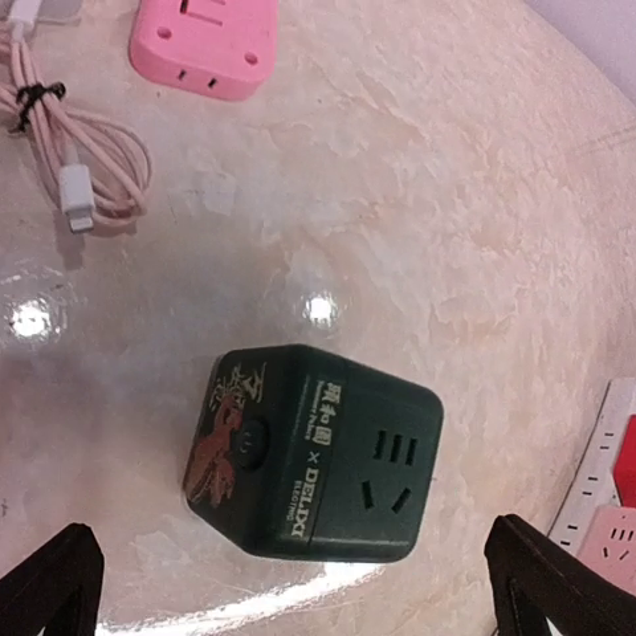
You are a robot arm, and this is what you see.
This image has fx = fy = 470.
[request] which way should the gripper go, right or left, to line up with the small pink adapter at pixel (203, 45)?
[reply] left
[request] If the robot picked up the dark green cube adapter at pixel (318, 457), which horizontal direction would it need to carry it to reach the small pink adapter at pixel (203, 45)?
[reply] left
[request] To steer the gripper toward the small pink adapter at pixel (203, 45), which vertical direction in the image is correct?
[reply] up
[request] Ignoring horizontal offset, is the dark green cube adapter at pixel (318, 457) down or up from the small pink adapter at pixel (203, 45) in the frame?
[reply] down
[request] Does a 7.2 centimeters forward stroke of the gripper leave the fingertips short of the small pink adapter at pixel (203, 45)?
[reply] Yes
